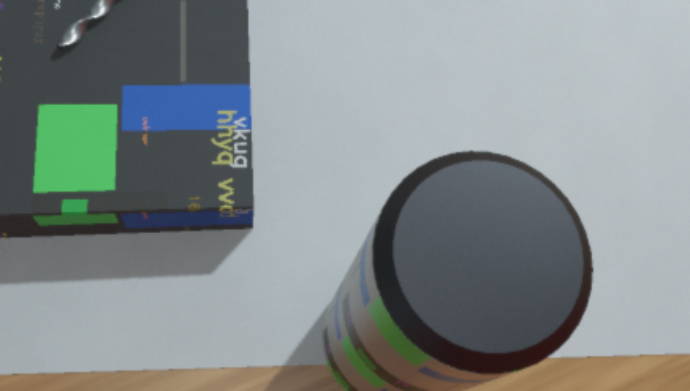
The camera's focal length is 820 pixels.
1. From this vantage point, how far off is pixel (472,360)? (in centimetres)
Approx. 18.1 cm.
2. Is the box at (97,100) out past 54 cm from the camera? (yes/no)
No.
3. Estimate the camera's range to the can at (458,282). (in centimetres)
Approx. 18.4 cm.
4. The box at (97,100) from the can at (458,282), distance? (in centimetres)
Approx. 17.1 cm.
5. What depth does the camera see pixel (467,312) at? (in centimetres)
Approx. 18.2 cm.
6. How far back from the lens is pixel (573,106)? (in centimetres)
Approx. 35.4 cm.
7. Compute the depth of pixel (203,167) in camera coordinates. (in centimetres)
Approx. 29.7 cm.
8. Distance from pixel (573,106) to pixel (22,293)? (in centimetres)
Approx. 23.2 cm.
